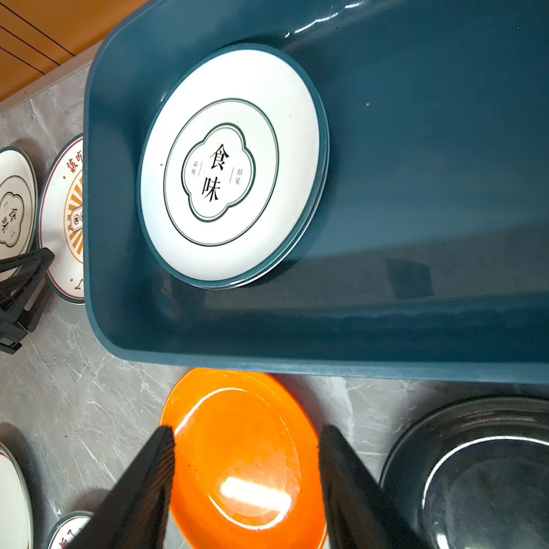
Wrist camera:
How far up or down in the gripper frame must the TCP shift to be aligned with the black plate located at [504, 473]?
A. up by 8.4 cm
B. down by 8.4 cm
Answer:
B. down by 8.4 cm
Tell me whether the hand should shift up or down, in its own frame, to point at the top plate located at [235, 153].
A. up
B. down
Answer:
A. up
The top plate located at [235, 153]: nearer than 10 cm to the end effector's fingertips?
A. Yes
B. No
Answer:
B. No
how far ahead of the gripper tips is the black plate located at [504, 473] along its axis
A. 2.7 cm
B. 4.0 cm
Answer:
B. 4.0 cm
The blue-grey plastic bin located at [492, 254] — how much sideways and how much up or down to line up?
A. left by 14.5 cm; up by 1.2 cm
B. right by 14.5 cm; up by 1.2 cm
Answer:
B. right by 14.5 cm; up by 1.2 cm
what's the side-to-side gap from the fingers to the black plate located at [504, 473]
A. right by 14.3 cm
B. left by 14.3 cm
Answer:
A. right by 14.3 cm
